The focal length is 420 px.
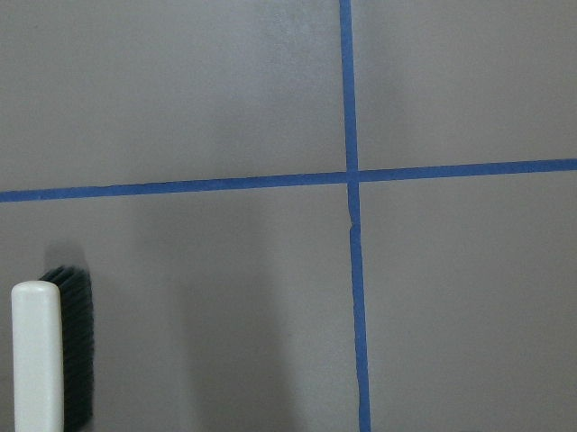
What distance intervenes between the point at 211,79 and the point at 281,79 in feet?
0.208

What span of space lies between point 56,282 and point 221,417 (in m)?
0.194

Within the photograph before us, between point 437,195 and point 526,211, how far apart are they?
0.077m

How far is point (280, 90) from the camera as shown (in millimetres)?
371

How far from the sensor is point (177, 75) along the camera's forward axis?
14.85 inches

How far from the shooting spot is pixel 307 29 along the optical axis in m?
0.369

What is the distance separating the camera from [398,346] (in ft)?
1.202

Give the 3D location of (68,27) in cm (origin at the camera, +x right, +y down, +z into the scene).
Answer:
(-20.4, -17.3, 38.3)

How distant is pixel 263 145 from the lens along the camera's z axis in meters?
0.373

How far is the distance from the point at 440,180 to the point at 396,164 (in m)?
0.041

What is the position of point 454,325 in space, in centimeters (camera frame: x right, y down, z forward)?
(14.4, 9.7, 36.3)

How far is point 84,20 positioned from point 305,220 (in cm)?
27.4

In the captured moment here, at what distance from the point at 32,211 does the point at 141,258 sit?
0.369 ft

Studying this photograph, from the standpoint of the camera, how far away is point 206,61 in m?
0.375

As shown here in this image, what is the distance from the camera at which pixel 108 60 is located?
38.1 cm

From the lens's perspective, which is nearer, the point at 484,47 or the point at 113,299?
the point at 484,47

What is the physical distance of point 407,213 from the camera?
365 millimetres

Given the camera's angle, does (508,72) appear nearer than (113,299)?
Yes

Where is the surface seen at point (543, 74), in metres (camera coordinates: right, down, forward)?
(0.218, -0.121, 0.357)

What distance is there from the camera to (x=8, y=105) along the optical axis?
1.271 feet
